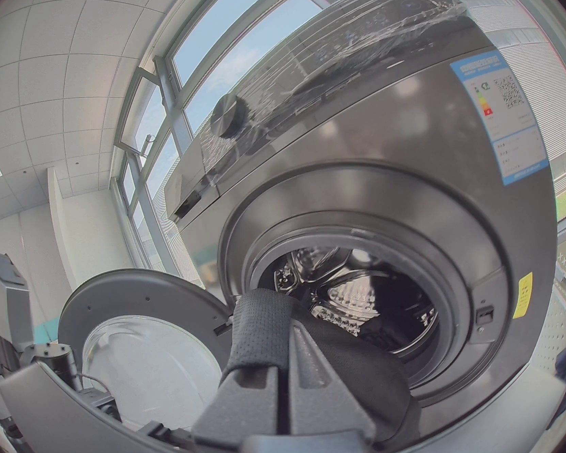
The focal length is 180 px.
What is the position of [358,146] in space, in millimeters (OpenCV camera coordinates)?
(67, -70, 142)

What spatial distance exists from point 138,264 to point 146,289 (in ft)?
11.718

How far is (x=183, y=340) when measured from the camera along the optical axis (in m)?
0.263

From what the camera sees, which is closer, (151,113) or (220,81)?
(220,81)

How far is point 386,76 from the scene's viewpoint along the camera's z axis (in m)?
0.107

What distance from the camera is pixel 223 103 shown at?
19.1 cm

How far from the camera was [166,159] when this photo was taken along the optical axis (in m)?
1.715

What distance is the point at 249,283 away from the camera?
287 millimetres

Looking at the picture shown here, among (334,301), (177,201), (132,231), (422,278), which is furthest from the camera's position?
(132,231)

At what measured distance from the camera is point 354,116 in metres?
0.134

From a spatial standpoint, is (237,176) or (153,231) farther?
(153,231)

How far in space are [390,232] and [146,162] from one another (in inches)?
110.98

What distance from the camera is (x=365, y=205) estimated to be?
6.41 inches

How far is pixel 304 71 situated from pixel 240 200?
17.0 cm

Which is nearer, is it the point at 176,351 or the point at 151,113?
the point at 176,351

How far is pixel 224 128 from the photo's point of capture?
0.625ft

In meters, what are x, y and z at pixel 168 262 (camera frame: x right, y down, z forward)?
(-1.608, 0.507, 2.187)

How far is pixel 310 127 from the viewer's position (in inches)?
6.15

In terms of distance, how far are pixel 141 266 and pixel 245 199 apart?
12.226 ft

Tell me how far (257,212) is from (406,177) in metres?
0.175

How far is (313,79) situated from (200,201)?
0.244 metres

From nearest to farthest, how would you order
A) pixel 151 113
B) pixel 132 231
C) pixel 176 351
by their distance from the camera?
pixel 176 351 → pixel 151 113 → pixel 132 231

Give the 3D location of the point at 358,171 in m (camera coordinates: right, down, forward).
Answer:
(0.069, -0.051, 0.152)
